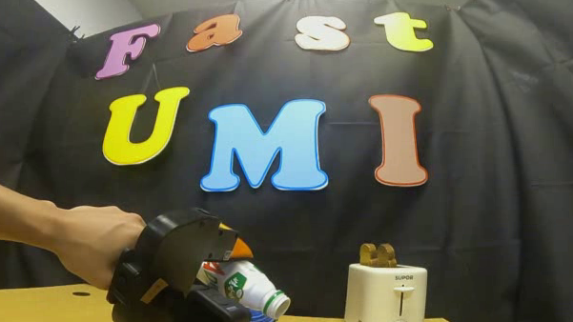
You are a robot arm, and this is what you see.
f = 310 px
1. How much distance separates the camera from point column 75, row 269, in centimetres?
Roughly 20.5cm from the viewpoint.
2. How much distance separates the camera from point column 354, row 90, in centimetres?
Roughly 88.6cm from the viewpoint.
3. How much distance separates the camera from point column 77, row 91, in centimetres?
Roughly 101.0cm from the viewpoint.
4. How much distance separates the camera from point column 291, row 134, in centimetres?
Roughly 84.5cm from the viewpoint.
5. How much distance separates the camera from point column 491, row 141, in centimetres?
Roughly 76.4cm from the viewpoint.
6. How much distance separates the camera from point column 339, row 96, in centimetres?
Roughly 88.1cm from the viewpoint.
